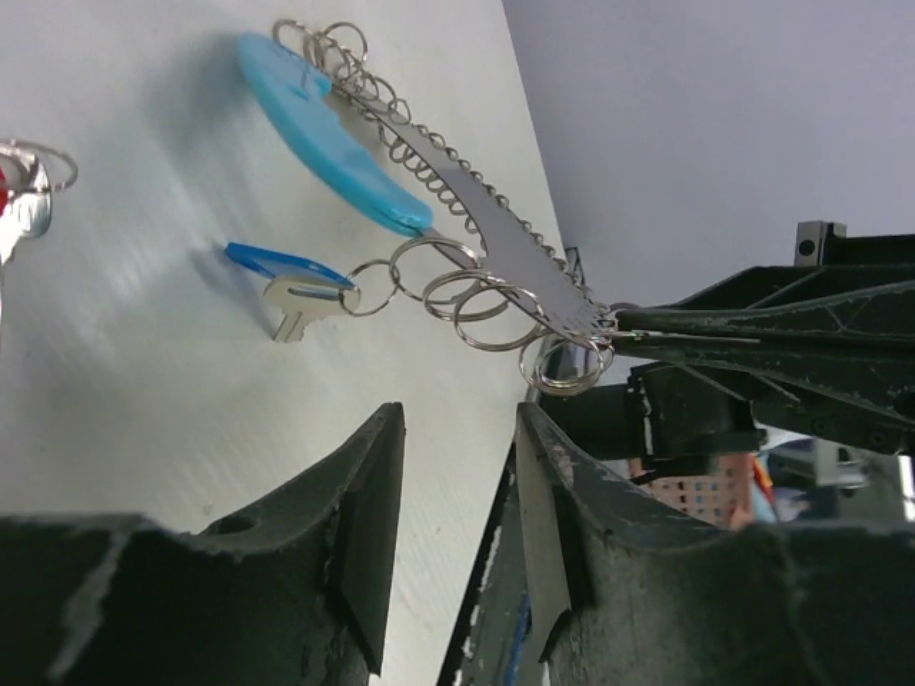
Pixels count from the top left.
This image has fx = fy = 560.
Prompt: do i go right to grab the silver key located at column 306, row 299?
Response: no

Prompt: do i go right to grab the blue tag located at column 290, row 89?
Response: no

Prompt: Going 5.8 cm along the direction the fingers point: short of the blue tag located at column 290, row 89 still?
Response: yes

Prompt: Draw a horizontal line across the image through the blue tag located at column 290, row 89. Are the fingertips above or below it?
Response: In the image, the fingertips are below the blue tag located at column 290, row 89.

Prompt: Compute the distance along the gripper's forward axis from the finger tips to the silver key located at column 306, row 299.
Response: Roughly 37 mm ahead of the tips.

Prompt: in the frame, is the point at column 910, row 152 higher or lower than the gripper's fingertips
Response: The point at column 910, row 152 is higher in the frame.

